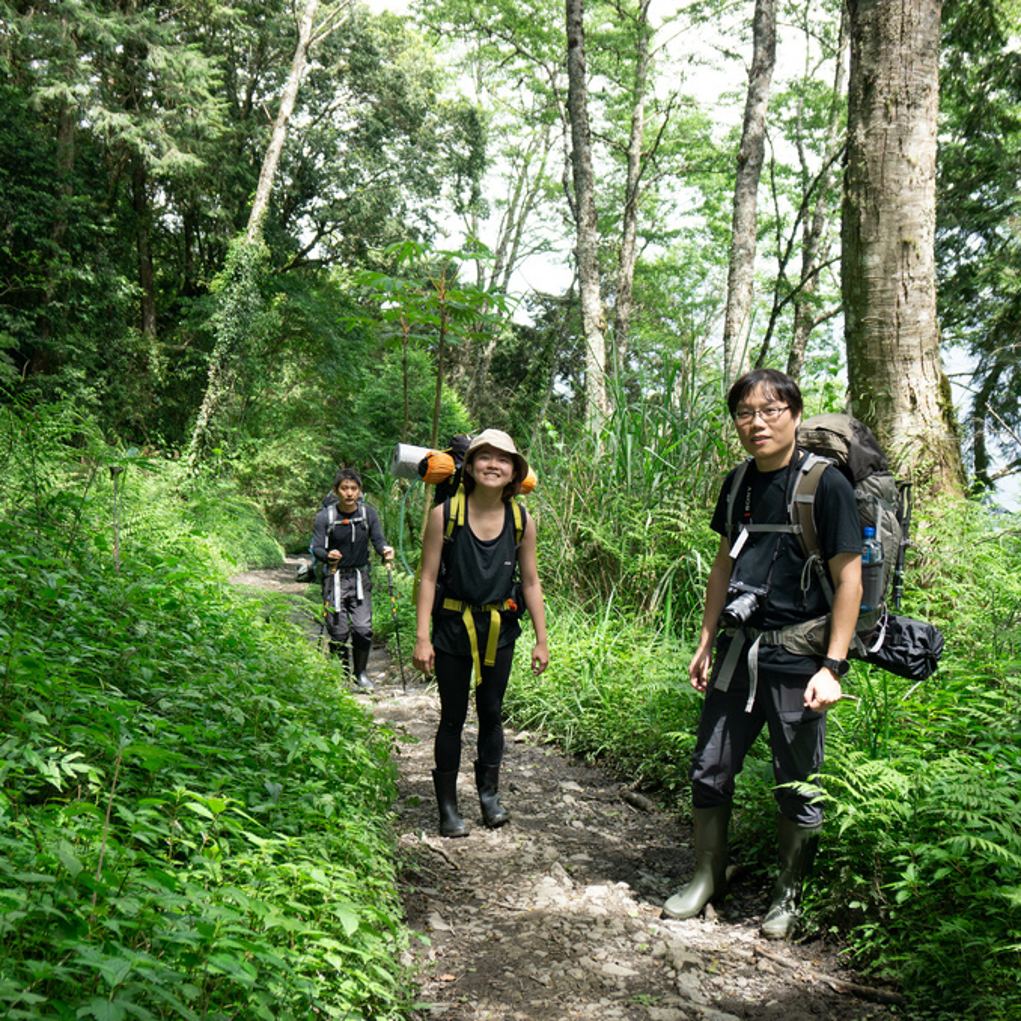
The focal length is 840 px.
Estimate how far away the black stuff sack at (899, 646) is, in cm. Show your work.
Endpoints: (871, 634), (941, 656)
Physical span ≈ 28.0 cm
Span in the image = √((941 - 871)² + (656 - 634)²) = 73 px
Distance = focal length · physical span / span in the image = 840 · 28.0 / 73 = 322.2 cm
